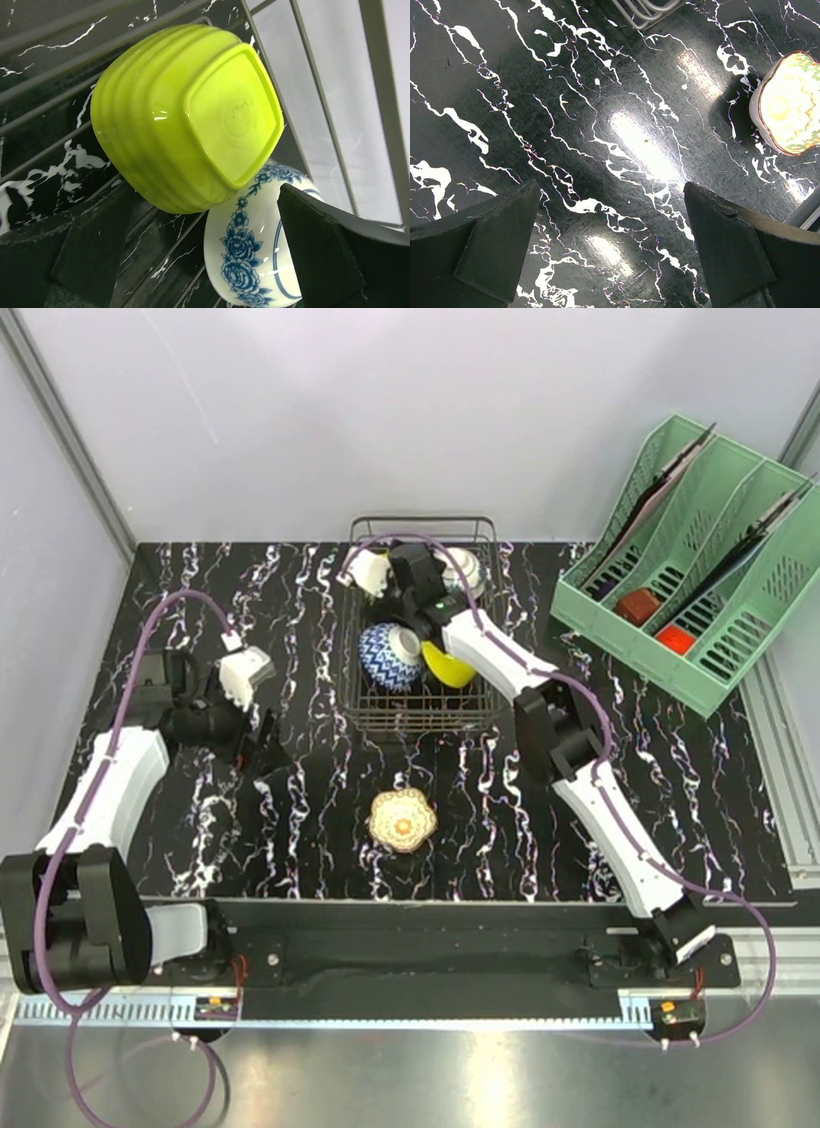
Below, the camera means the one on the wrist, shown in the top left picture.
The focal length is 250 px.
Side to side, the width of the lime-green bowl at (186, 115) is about 9 centimetres.
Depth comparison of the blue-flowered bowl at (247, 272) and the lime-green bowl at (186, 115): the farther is the blue-flowered bowl.
